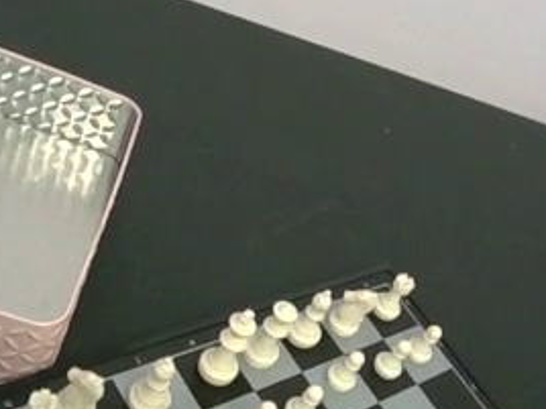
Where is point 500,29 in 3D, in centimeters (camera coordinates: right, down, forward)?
(20.5, -15.8, 72.3)

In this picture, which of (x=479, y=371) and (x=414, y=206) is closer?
(x=479, y=371)

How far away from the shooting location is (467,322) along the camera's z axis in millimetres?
511

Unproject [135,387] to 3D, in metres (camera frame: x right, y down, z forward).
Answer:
(-0.062, 0.083, 0.358)

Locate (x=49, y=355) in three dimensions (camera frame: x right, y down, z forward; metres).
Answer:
(-0.098, 0.067, 0.351)

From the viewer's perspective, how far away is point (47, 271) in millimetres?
408

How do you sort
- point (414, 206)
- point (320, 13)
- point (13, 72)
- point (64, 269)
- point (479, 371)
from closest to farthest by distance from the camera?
point (64, 269), point (13, 72), point (479, 371), point (414, 206), point (320, 13)

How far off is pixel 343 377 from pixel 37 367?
0.153 meters

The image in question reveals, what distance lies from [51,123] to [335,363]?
0.215 m

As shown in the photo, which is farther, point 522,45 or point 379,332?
point 522,45

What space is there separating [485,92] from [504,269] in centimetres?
25.8

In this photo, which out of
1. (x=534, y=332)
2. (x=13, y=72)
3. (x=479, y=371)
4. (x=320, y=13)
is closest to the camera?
(x=13, y=72)

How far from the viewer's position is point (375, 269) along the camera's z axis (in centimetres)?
50.8

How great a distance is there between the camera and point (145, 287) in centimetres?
43.0

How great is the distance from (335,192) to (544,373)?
182mm

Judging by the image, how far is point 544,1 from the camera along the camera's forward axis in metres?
0.705

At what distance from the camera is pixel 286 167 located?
0.552m

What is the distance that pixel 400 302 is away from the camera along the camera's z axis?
477 millimetres

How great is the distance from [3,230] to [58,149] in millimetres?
72

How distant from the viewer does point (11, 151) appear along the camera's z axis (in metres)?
0.456

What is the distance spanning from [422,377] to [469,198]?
0.214 metres

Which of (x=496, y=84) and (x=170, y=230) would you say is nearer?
(x=170, y=230)

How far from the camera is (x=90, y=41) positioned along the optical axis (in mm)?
570
